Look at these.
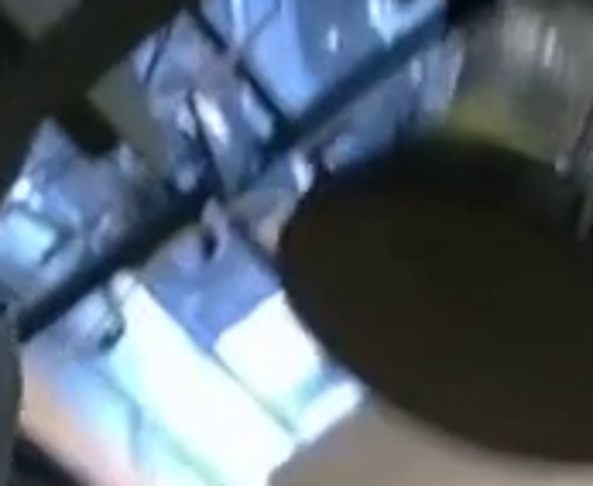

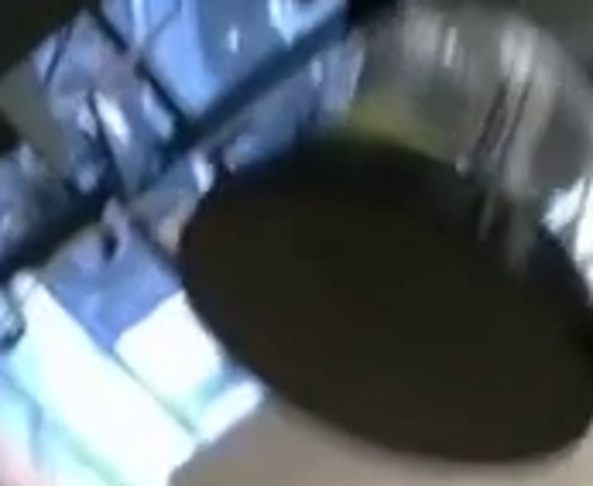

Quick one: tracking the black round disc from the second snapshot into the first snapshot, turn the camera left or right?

Right

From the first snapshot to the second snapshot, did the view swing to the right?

Yes

